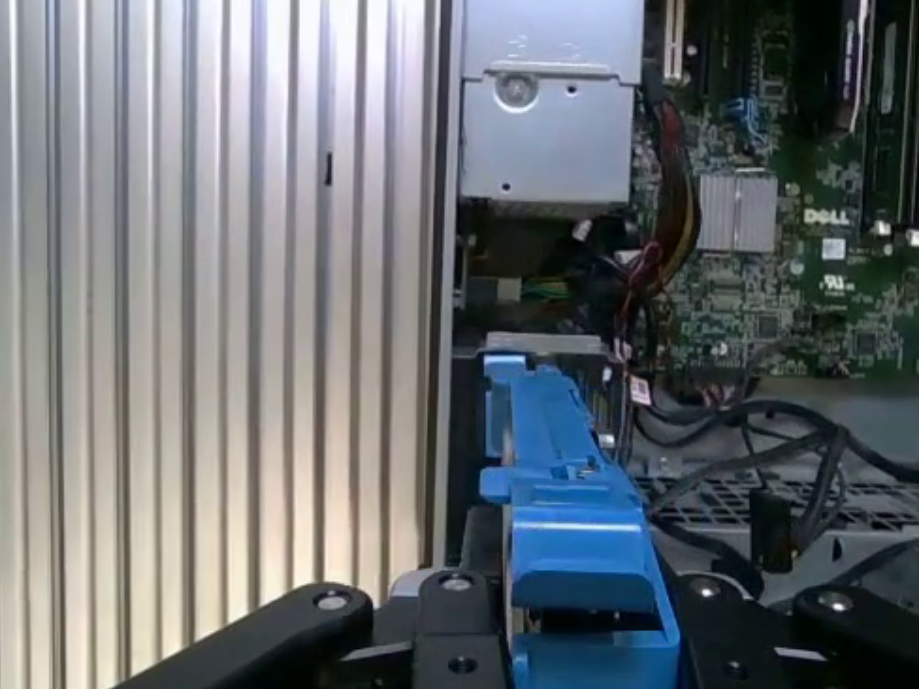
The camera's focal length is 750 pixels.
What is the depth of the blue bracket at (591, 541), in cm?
10.6
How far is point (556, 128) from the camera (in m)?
0.28
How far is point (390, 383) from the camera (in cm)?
46.5
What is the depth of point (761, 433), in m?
0.44
